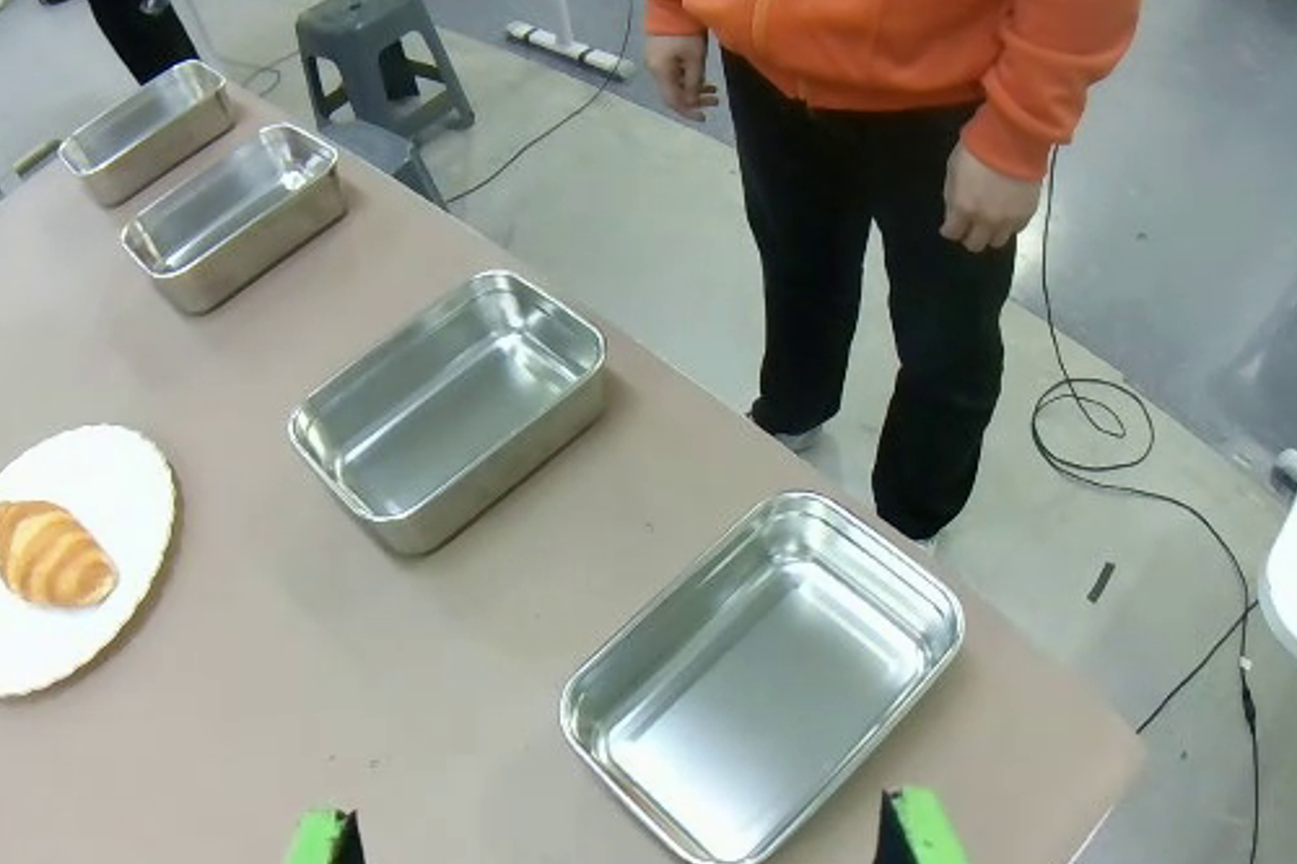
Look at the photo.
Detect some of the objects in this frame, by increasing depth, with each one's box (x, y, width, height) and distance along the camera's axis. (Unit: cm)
1. silver metal tray: [291, 272, 313, 283]; 61.3 cm
2. silver metal tray: [122, 125, 223, 189]; 76.6 cm
3. silver metal tray: [57, 60, 179, 148]; 81.1 cm
4. gray plastic stool: [324, 122, 120, 86]; 153.6 cm

